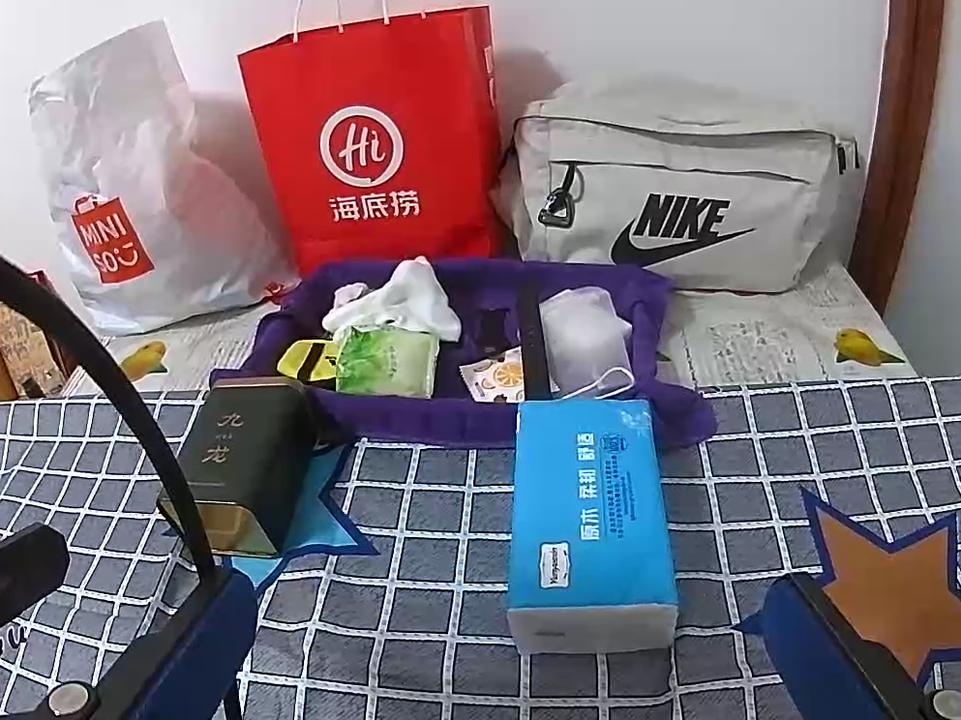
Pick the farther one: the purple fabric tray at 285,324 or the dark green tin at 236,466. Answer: the purple fabric tray
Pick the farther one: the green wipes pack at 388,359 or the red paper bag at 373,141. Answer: the red paper bag
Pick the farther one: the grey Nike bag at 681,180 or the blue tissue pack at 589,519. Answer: the grey Nike bag
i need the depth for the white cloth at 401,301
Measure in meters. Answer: about 0.508 meters
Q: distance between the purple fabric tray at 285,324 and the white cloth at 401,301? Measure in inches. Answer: about 4.6 inches
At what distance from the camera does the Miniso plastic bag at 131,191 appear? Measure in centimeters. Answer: about 46.4 centimeters
